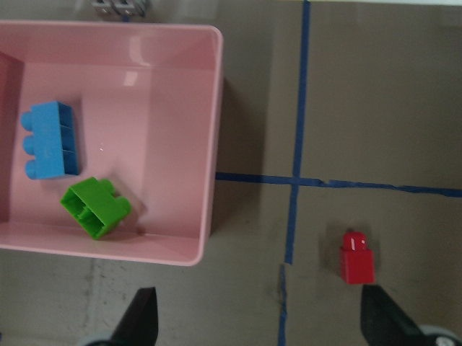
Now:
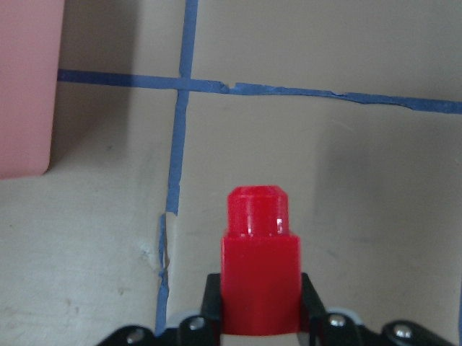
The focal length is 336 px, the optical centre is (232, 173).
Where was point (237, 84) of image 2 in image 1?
[330, 181]
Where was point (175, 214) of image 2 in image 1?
[290, 264]
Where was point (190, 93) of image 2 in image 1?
[300, 186]
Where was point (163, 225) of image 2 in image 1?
[283, 271]
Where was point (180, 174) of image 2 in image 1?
[293, 238]
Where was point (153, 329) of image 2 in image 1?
[277, 339]
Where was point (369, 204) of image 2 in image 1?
[418, 258]
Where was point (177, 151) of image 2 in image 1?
[291, 223]
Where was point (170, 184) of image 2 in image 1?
[287, 245]
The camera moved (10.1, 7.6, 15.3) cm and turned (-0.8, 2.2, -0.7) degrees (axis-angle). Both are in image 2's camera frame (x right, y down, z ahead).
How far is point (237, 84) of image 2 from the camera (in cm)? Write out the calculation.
Match in image 1: (330, 181)
Lens distortion: small
Without the rotation = (330, 181) rotated by (0.8, -2.2, 0.7) degrees = (316, 177)
Shift in y = 177 − 84 = 93 px
Pixels from centre = 177 − 173 = 4 px
Depth = (focal length × move down − pixels from centre × move ahead) ÷ shift = (336 × 7.6 − 4 × 15.3) ÷ 93 = (2553.6 − 61.2) ÷ 93 = 2492.4 ÷ 93 = 26.8 cm
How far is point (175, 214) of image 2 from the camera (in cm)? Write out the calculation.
Match in image 1: (290, 264)
Lens distortion: small
Without the rotation = (290, 264) rotated by (0.8, -2.2, 0.7) degrees = (276, 259)
Shift in x = 276 − 175 = 101 px
Pixels from centre = 276 − 232 = 44 px
Depth = (focal length × move right − pixels from centre × move ahead) ÷ shift = (336 × 10.1 − 44 × 15.3) ÷ 101 = (3393.6 − 673.2) ÷ 101 = 2720.4 ÷ 101 = 26.9 cm
